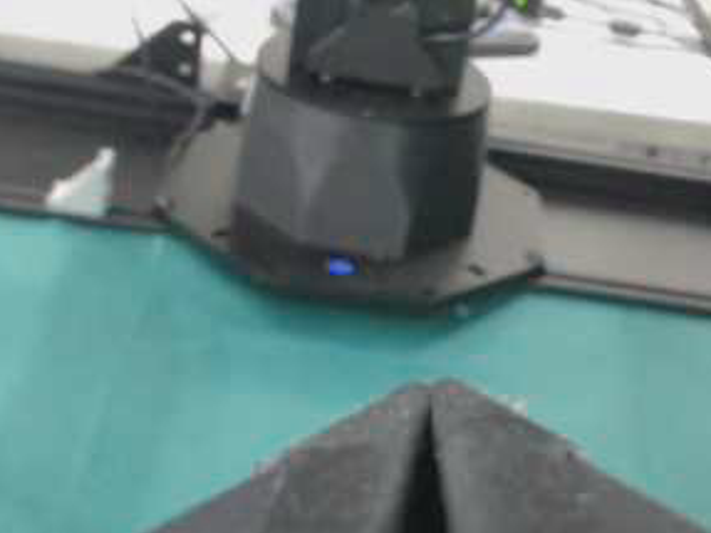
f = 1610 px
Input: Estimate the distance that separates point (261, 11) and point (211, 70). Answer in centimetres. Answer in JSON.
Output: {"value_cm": 18.2}
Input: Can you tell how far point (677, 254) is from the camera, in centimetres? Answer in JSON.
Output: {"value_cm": 83.7}
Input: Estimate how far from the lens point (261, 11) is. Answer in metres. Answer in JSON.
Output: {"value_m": 1.086}
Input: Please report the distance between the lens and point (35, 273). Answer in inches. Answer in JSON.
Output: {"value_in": 28.8}
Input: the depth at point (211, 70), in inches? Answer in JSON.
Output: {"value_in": 36.0}
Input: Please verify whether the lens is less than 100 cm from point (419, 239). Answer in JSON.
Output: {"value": true}
